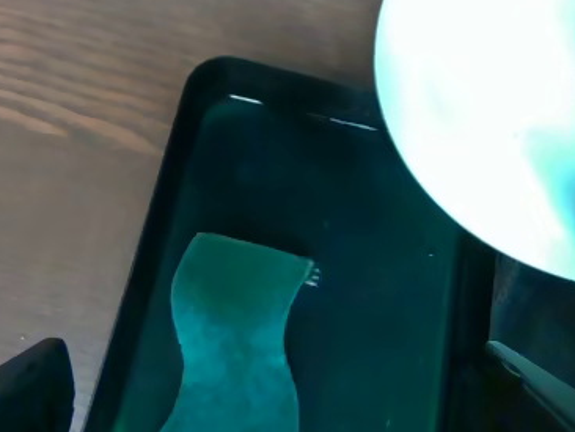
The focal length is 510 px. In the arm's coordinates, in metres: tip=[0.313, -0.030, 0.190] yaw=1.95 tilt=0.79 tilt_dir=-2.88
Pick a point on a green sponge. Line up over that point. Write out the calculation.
Green sponge: at (231, 424)
Where the gripper would land: (230, 362)
Error right in the picture ~ 0.002 m
Error up in the picture ~ -0.029 m
Picture right, in the arm's axes = (cos(yaw), sin(yaw)) = (cos(1.95), sin(1.95)) = (-0.370, 0.929)
Picture up, in the arm's axes = (-sin(yaw), cos(yaw)) = (-0.929, -0.370)
Move = error right * picture right + error up * picture up = 0.002 * (-0.370, 0.929) + (-0.029) * (-0.929, -0.370) = (0.026, 0.013) m
New position = tip + move = (0.313, -0.030) + (0.026, 0.013) = (0.339, -0.017) m
Length of the move = sqrt(0.026**2 + 0.013**2) = 0.029 m
Lined up to begin with (within 0.02 m)? 0.029 >= 0.02, so no
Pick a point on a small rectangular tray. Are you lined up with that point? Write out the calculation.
Small rectangular tray: at (288, 179)
Where the gripper would land: (230, 362)
Error right in the picture ~ 0.033 m
Error up in the picture ~ 0.109 m
Picture right, in the arm's axes = (cos(yaw), sin(yaw)) = (cos(1.95), sin(1.95)) = (-0.370, 0.929)
Picture up, in the arm's axes = (-sin(yaw), cos(yaw)) = (-0.929, -0.370)
Move = error right * picture right + error up * picture up = 0.033 * (-0.370, 0.929) + 0.109 * (-0.929, -0.370) = (-0.113, -0.010) m
New position = tip + move = (0.313, -0.030) + (-0.113, -0.010) = (0.200, -0.040) m
Length of the move = sqrt((-0.113)**2 + (-0.010)**2) = 0.113 m
Lined up (within 0.02 m)? 0.113 >= 0.02, so no
